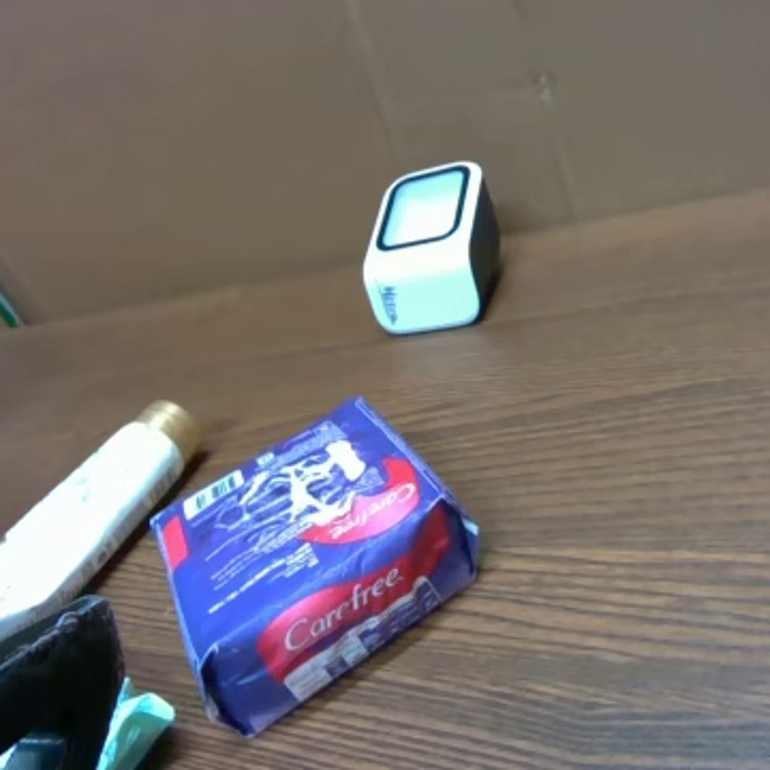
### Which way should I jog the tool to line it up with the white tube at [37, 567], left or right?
left

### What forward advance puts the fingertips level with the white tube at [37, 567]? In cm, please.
approx. 23.2 cm

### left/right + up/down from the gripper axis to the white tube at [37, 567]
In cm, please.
left: 23.2 cm, then down: 18.2 cm

